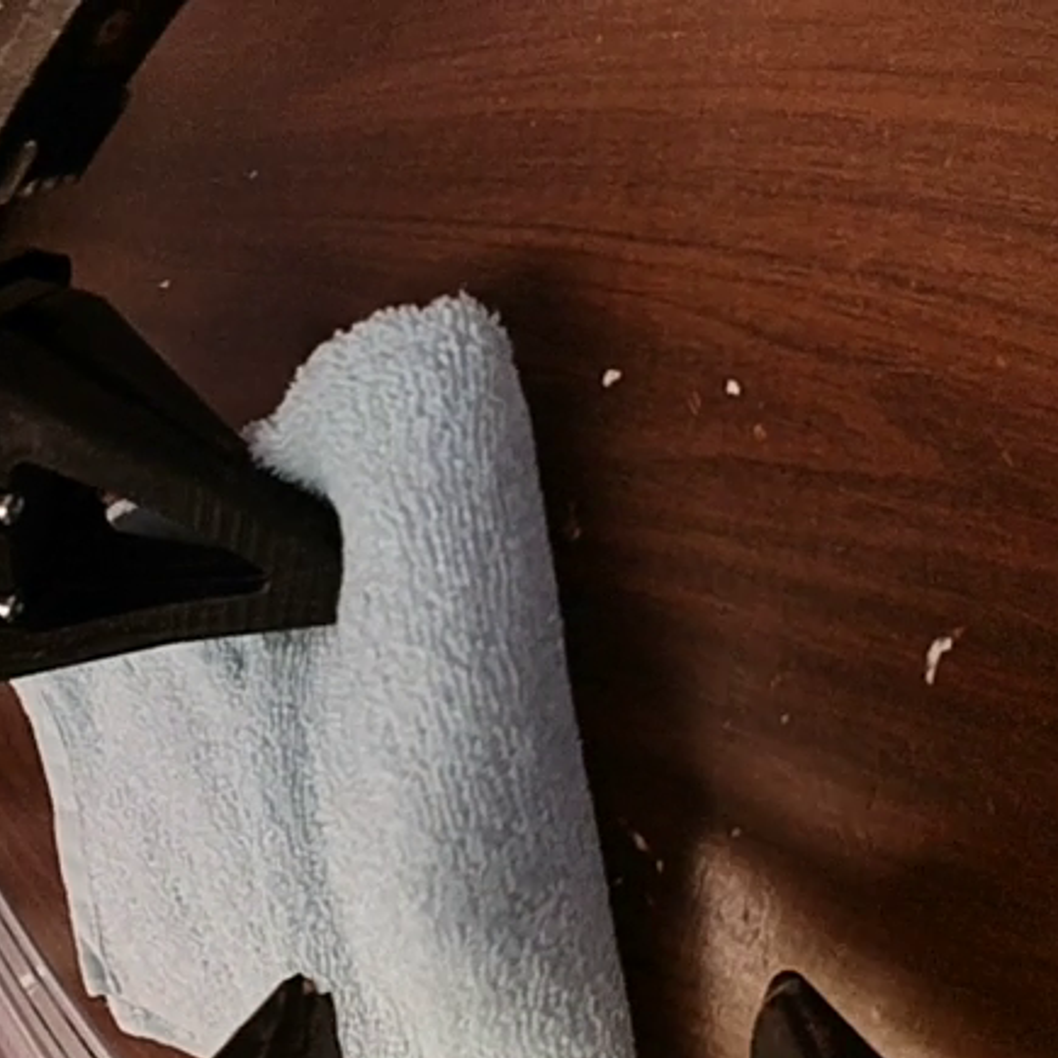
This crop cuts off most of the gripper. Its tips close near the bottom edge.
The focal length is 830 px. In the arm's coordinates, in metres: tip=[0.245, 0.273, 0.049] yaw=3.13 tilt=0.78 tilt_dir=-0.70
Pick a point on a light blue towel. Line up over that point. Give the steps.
Light blue towel: pixel (351, 803)
Going straight down, the gripper lands at: (689, 925)
Offset right in the picture ~ -0.047 m
Offset up in the picture ~ 0.020 m
Picture right, in the arm's axes = (cos(yaw), sin(yaw)) = (cos(3.13), sin(3.13)) = (-1.000, 0.012)
Picture up, in the arm's axes = (-sin(yaw), cos(yaw)) = (-0.012, -1.000)
Move = offset right * picture right + offset up * picture up = -0.047 * (-1.000, 0.012) + 0.020 * (-0.012, -1.000) = (0.047, -0.021) m
Target = tip + move = (0.245, 0.273) + (0.047, -0.021) = (0.292, 0.252) m
Length of the move = sqrt(0.047**2 + (-0.021)**2) = 0.051 m
Lined up before the move (within 0.02 m)? 0.051 >= 0.02, so no
